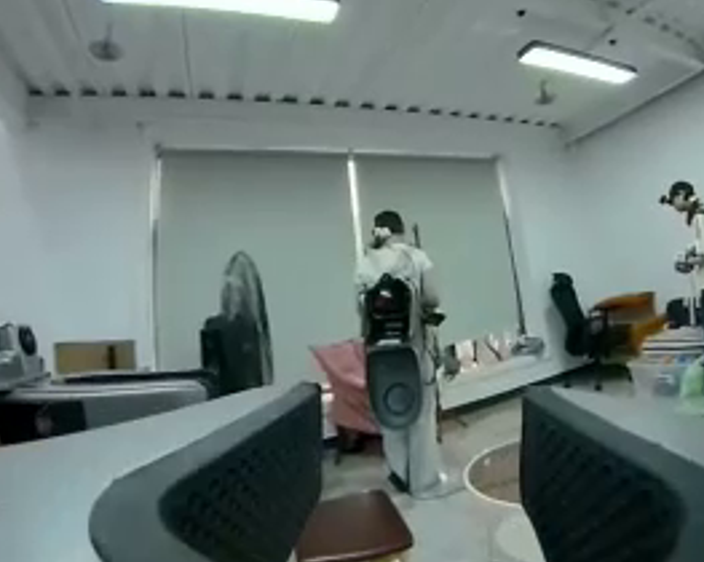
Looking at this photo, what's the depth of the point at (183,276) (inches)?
128.6 inches.

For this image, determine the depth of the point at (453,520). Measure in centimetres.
180.6 centimetres.

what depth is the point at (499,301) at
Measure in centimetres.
398.1 centimetres.

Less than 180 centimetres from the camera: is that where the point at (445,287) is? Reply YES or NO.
NO.

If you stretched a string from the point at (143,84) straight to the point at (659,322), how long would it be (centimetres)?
491.2 centimetres.

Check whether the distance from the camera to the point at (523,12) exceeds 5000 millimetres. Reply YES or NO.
NO.

